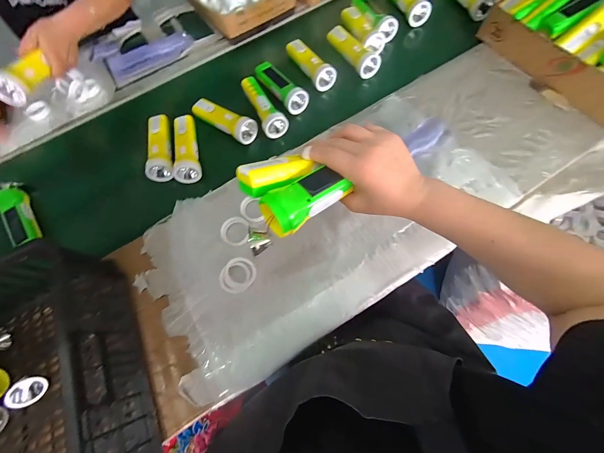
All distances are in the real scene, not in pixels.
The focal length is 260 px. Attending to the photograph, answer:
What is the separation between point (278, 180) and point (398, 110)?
0.392 meters

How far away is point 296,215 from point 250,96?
1.322ft

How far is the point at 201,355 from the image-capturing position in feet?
1.334

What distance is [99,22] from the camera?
550 mm

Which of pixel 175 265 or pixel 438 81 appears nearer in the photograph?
pixel 175 265

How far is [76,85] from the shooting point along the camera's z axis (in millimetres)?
625

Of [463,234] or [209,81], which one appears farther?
[209,81]

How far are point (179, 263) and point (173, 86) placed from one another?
57.0cm

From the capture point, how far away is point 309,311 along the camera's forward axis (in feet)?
1.381

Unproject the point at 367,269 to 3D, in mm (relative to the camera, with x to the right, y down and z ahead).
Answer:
(110, 73, 435)

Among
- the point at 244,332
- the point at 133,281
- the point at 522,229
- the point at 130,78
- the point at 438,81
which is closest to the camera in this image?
the point at 522,229

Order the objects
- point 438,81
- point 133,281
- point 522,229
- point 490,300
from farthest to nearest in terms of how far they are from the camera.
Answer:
point 490,300 > point 438,81 > point 133,281 > point 522,229

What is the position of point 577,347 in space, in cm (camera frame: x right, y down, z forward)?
(22.1, 9.7, 20.7)

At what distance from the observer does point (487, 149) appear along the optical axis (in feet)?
1.588

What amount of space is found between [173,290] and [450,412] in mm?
433

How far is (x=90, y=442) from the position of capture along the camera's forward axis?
0.282m

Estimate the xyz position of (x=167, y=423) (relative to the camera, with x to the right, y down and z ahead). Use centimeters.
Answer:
(-19.4, 28.5, 37.3)

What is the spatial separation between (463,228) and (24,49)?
0.778 m

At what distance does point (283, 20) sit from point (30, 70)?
544 millimetres

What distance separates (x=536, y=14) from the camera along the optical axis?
45.4 cm

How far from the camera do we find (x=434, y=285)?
3.463ft

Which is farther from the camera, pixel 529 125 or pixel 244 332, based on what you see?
pixel 529 125

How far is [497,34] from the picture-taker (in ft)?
1.699
